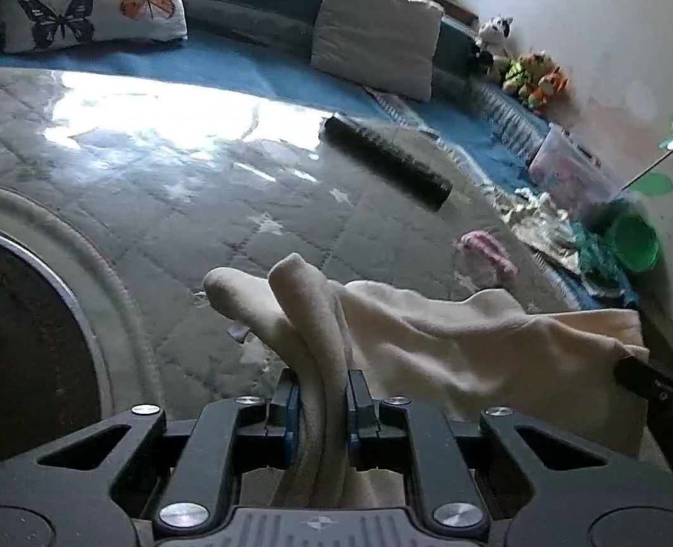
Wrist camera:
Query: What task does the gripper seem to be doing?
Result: Picking up or folding cloth
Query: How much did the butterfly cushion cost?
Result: Can't tell from the photo
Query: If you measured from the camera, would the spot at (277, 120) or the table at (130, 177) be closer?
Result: The table at (130, 177) is in front.
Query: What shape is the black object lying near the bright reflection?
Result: It is long and narrow, like a bar or cylinder.
